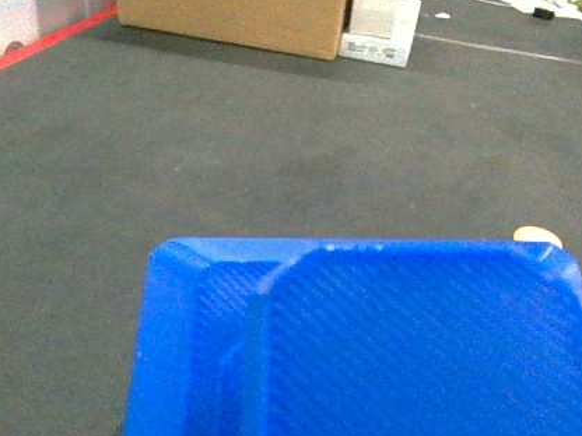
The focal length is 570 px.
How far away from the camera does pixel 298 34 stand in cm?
114.9

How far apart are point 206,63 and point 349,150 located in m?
0.393

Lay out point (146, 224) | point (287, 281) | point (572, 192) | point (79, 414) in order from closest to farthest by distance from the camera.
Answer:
point (287, 281), point (79, 414), point (146, 224), point (572, 192)

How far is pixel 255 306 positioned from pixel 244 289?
0.019 meters

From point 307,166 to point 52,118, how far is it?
0.358 metres

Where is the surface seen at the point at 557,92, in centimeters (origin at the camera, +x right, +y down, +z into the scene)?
(54.5, -25.5, 118.8)

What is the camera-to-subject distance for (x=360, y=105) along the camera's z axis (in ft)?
3.195

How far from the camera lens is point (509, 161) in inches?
33.44

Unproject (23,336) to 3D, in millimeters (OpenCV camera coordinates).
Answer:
(-209, 93, 432)

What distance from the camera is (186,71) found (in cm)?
101.0

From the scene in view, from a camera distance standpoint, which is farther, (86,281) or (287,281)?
(86,281)

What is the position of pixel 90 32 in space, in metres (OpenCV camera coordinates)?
(-0.398, -0.366, 1.139)

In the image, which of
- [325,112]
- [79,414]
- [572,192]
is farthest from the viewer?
[325,112]

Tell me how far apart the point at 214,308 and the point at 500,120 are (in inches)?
39.69

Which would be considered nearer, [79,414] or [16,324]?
[79,414]

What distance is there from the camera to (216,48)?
115.6 cm

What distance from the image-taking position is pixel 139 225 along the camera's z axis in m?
0.581

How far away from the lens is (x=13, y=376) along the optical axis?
39.7cm

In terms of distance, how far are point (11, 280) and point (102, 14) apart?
37.06 inches

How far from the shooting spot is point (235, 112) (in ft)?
2.873

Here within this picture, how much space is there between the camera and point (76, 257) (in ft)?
1.713

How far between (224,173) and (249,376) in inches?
25.45
